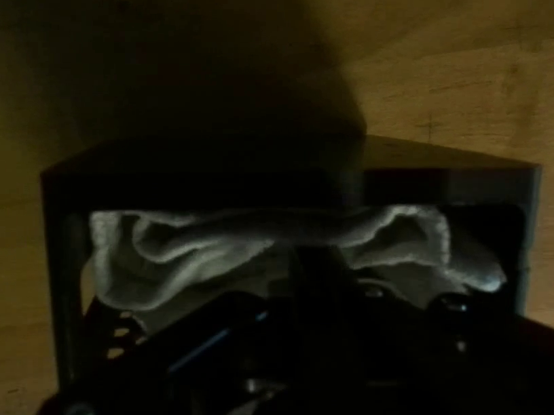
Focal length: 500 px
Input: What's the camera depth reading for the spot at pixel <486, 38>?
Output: 26.5 cm
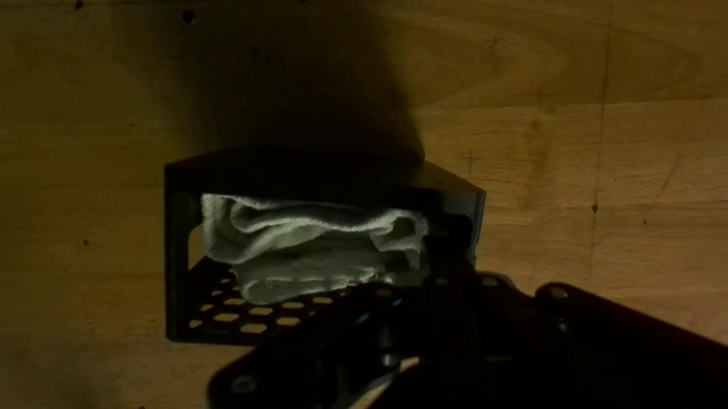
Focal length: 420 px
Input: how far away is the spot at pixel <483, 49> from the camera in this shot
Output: 28.7 cm
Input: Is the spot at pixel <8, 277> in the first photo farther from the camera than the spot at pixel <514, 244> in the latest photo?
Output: no
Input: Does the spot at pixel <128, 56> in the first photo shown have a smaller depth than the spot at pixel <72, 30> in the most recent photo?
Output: yes
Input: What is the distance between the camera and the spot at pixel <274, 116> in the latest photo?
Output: 29.3 cm
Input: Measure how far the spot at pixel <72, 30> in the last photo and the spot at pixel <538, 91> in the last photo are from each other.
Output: 31.7 cm
